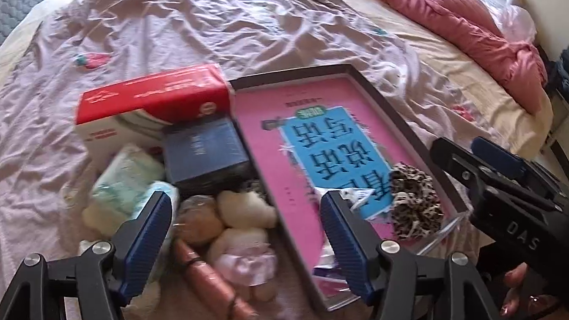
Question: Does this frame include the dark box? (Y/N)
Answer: Y.

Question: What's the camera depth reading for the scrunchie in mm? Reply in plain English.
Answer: The camera sees the scrunchie at a depth of 234 millimeters.

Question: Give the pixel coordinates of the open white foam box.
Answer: No open white foam box in view, so I can't say.

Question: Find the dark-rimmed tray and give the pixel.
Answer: (386, 108)

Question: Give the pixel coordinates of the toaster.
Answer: I don't see any toaster in this image.

